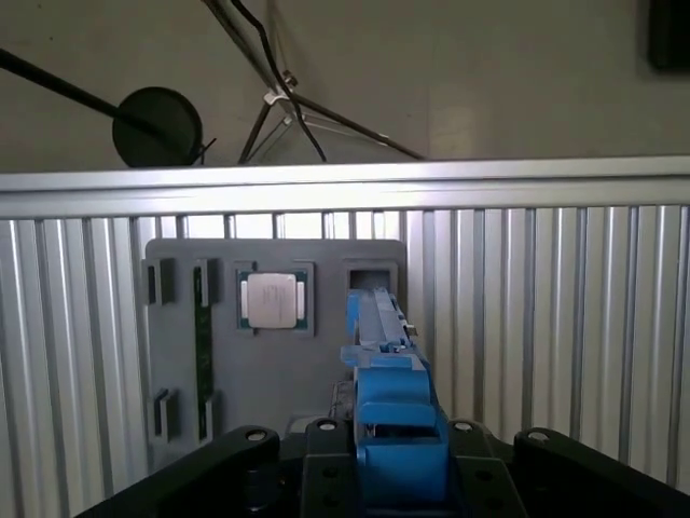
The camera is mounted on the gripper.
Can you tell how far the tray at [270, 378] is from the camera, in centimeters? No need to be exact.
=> Maybe 34 centimeters.
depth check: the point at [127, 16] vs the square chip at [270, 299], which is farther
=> Probably the point at [127, 16].
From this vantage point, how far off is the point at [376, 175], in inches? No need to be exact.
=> 13 inches, roughly.
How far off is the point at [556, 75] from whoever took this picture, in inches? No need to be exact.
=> Maybe 43 inches.
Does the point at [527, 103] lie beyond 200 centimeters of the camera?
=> no
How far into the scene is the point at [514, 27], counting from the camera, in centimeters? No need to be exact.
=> Depth: 110 centimeters.
